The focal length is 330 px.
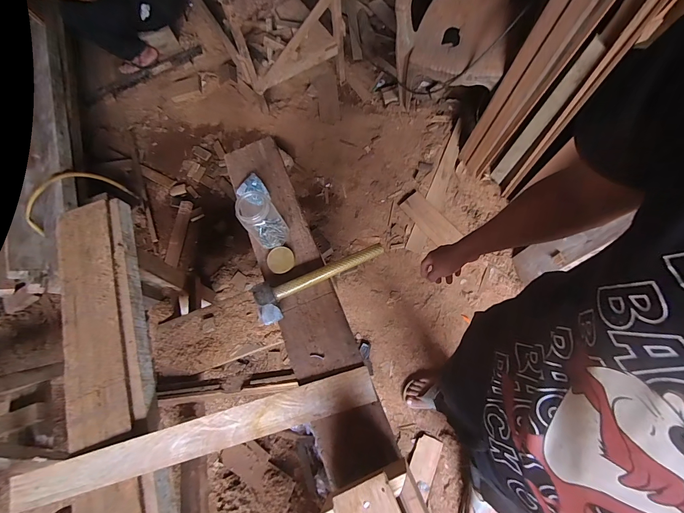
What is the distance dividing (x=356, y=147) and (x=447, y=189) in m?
0.502

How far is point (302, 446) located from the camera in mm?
1294

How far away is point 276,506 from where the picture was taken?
118.4 cm

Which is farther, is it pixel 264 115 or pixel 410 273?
pixel 264 115

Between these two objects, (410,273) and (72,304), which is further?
(410,273)

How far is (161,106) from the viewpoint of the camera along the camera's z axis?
5.785 feet

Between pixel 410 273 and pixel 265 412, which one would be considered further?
pixel 410 273

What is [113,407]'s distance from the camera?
0.684m

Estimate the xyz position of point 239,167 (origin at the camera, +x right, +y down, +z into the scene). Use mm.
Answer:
(-264, -229, 842)

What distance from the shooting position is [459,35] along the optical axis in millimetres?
1350

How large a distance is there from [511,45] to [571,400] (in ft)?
4.596

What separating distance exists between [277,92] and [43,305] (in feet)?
4.899

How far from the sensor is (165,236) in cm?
154.2

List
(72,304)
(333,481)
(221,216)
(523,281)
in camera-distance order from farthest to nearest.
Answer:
(221,216) > (523,281) > (72,304) > (333,481)

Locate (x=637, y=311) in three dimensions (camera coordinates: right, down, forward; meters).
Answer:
(0.184, 0.034, 0.203)

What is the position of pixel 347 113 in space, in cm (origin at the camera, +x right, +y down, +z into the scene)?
(3.0, -76.2, 174.3)

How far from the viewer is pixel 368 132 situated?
66.65 inches

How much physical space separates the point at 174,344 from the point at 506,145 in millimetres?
1518

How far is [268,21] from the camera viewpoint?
153.3 cm

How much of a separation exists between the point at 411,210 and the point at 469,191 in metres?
0.292

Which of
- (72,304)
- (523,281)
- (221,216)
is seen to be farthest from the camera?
(221,216)

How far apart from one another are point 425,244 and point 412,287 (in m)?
0.204

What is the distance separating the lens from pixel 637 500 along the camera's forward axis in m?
0.233
